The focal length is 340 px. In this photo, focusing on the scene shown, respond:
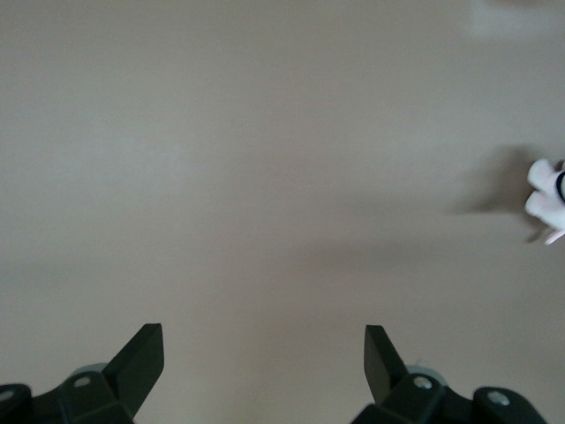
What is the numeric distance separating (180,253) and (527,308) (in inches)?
24.88

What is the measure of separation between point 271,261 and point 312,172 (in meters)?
0.165

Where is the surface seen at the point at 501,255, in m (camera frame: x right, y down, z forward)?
(0.389, 0.072, 0.610)

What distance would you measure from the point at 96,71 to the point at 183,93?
0.135 m

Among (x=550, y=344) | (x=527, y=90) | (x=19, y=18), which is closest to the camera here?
(x=19, y=18)

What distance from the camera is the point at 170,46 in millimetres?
531

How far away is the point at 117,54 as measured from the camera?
0.526 metres

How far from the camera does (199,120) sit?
546 mm

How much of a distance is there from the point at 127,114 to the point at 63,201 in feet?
0.571

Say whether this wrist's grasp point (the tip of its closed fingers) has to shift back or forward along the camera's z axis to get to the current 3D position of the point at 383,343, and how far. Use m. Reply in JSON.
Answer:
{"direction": "back", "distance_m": 0.033}

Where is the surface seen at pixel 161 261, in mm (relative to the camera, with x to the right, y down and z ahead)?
(-205, 76, 565)

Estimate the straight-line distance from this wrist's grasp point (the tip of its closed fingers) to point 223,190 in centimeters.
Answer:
41.9

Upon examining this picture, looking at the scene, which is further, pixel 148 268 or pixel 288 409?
pixel 288 409

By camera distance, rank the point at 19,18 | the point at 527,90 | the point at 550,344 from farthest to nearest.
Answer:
the point at 550,344, the point at 527,90, the point at 19,18

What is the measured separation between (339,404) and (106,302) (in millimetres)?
445

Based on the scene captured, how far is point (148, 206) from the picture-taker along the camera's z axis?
1.816ft

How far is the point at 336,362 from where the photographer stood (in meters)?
0.607

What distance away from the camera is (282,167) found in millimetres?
564

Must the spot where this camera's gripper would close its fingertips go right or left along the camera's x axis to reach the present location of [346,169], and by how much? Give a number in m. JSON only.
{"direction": "right", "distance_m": 0.113}

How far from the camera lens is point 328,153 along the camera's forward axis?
56.7 cm

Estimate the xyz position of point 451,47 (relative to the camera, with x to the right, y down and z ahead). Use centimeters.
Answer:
(27.7, -28.1, 56.5)

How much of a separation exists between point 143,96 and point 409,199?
1.531 feet

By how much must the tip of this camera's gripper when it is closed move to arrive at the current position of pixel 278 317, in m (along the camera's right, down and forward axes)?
(-0.001, 0.113, 0.426)

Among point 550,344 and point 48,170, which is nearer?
point 48,170

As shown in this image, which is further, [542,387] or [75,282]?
[542,387]

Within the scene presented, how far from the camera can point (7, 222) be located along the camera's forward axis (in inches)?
21.21

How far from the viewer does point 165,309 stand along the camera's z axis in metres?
0.573
